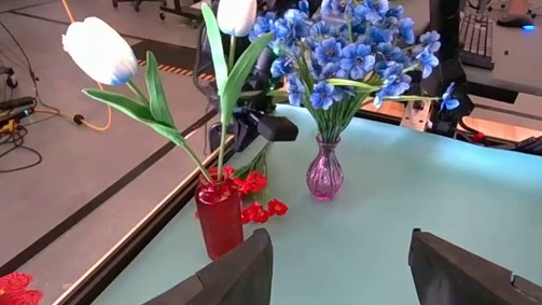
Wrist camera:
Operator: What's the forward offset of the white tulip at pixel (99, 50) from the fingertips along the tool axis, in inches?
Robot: about 6.1 inches
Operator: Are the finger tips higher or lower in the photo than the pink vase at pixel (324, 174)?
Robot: lower
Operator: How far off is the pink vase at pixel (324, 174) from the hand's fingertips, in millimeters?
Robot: about 440 millimeters
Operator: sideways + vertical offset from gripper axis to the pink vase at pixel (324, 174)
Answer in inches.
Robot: right by 0.3 inches; down by 4.6 inches
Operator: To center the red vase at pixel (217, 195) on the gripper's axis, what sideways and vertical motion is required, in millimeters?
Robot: left by 124 millimeters; down by 98 millimeters
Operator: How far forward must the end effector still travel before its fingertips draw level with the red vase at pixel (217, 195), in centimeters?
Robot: about 28.7 centimeters
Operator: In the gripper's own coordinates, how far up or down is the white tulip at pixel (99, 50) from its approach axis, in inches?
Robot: up by 2.4 inches
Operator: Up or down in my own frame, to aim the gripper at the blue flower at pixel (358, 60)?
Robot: up
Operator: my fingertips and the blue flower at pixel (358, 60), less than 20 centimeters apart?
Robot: no
